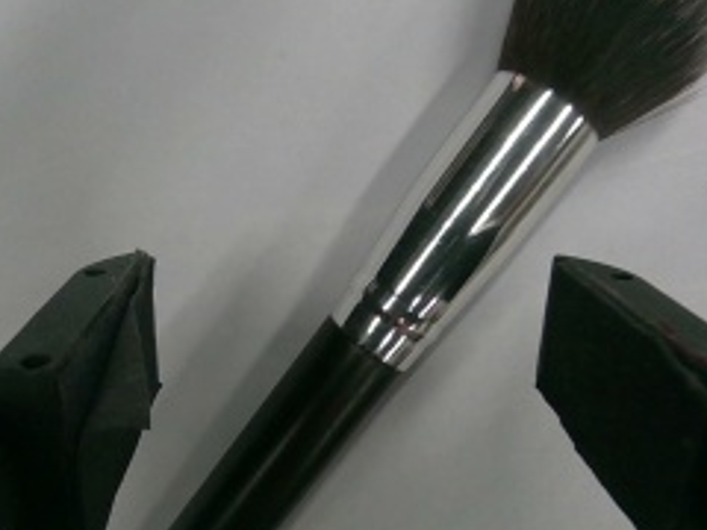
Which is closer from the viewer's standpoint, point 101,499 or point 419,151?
point 101,499

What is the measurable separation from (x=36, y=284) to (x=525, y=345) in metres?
0.096

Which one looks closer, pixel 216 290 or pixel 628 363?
pixel 628 363

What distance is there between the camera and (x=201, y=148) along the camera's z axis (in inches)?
4.61

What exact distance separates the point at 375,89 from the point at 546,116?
3.2cm

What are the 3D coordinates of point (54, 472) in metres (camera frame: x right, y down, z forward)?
(-0.032, 0.022, 0.065)

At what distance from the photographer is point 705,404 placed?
0.069 m

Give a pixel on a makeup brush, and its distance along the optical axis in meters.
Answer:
[458,207], 0.107 meters

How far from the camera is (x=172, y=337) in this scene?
12.1 cm

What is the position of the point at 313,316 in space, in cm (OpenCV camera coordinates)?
(-0.8, 1.0, 12.4)

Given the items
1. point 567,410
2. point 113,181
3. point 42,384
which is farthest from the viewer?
point 113,181

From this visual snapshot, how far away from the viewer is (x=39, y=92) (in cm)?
11.3

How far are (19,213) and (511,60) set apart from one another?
0.092 m

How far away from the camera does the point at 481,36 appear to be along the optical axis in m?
0.120

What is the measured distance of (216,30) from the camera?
0.115 m

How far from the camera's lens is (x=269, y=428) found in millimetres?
111

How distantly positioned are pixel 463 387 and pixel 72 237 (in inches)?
3.21

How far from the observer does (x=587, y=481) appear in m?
0.135
